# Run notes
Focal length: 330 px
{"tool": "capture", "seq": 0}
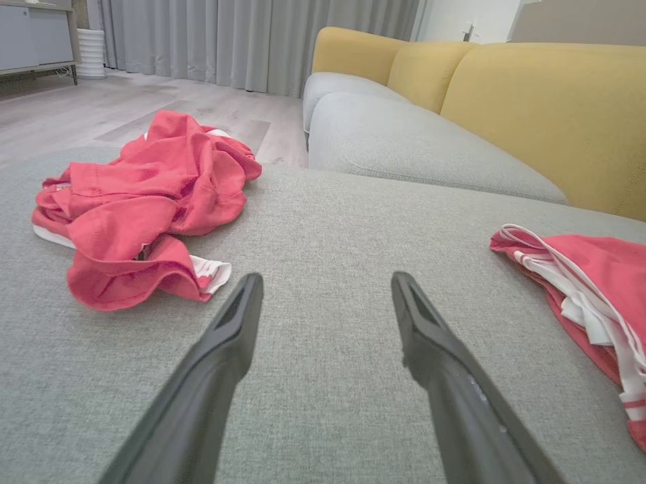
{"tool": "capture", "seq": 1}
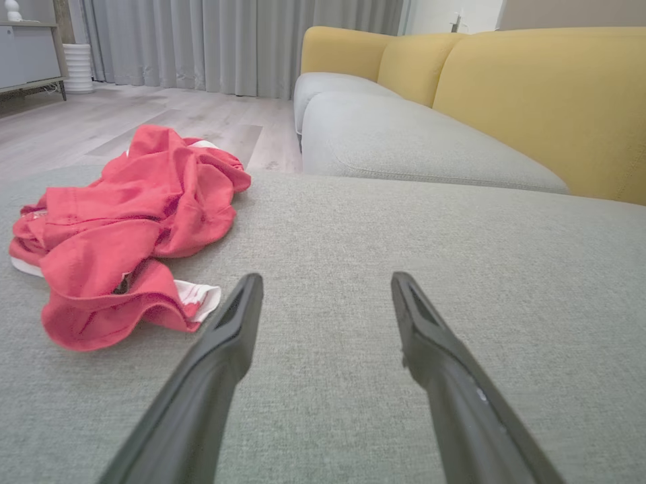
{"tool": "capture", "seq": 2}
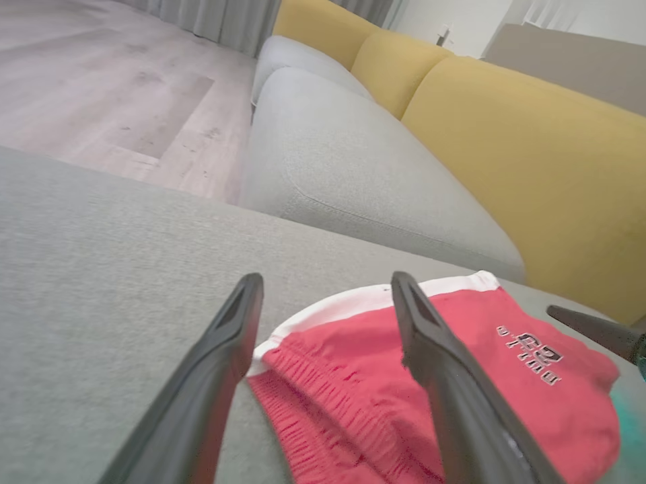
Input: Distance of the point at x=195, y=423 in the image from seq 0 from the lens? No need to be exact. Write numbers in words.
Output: fifty-nine millimetres
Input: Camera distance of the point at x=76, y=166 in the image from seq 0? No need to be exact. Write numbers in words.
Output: two hundred sixty-one millimetres
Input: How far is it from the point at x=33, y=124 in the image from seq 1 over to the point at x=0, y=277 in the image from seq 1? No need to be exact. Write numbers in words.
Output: two thousand two hundred eighty-eight millimetres
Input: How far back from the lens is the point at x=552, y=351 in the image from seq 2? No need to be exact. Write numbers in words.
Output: two hundred seventy-eight millimetres
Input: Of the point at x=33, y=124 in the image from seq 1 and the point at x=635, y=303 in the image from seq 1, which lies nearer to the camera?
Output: the point at x=635, y=303 in the image from seq 1
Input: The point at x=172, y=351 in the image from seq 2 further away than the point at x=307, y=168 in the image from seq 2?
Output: no
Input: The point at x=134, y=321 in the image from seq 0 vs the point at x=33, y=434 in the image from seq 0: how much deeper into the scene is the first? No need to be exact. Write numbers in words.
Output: fifty-two millimetres
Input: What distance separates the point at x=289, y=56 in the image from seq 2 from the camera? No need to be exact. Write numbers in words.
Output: one thousand six hundred fifty-five millimetres
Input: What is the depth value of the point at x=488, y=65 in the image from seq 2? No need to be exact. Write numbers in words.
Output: one thousand one hundred sixty-nine millimetres
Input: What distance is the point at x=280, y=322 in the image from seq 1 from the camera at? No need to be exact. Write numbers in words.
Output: two hundred five millimetres
